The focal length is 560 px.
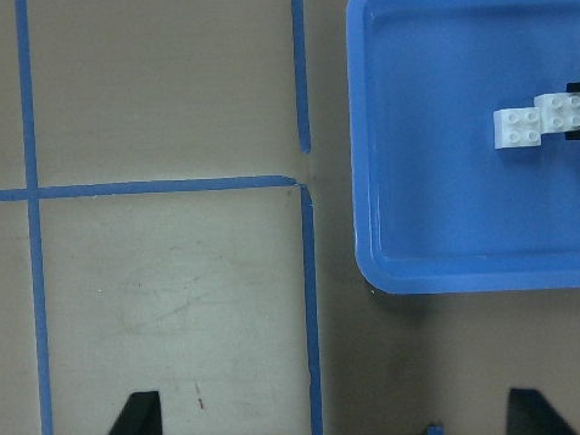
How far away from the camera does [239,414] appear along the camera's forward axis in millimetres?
516

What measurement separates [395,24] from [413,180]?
0.446 ft

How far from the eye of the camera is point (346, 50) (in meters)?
0.453

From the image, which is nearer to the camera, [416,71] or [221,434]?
[416,71]

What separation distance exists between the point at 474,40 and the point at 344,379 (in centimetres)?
31.9

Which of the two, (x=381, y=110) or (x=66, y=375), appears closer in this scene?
(x=381, y=110)

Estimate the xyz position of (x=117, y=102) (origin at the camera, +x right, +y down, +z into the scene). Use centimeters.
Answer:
(-15.3, -10.2, 49.7)

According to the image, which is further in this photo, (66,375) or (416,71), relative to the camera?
(66,375)

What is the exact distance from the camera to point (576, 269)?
46.7 cm

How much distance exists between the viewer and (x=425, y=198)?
492mm

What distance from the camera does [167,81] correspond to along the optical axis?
1.622 feet

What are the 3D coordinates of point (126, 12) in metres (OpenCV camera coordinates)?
(-0.145, -0.181, 0.491)

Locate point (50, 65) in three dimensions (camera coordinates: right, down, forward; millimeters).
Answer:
(-212, -135, 496)

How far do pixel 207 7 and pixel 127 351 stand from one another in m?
0.314

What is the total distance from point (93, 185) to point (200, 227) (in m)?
0.102

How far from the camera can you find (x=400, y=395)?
510 mm

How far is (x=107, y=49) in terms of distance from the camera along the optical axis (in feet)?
1.619

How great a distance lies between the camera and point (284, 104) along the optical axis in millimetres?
493

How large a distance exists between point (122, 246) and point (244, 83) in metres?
0.181

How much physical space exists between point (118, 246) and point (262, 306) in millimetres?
139

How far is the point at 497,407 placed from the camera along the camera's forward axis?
50.8cm
